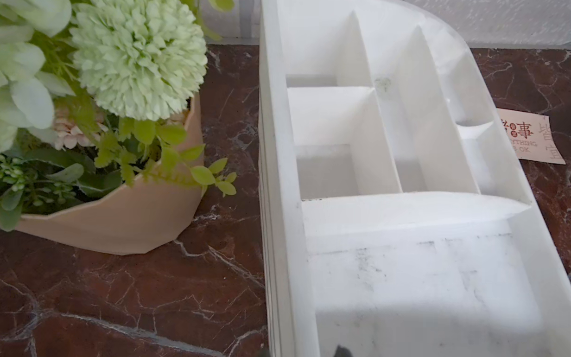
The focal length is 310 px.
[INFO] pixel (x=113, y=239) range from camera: 11 in.
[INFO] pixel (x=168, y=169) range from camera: 8 in.
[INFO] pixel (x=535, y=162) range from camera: 19 in.
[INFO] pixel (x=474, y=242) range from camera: 8 in.
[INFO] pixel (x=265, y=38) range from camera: 7 in.
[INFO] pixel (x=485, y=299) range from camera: 7 in.
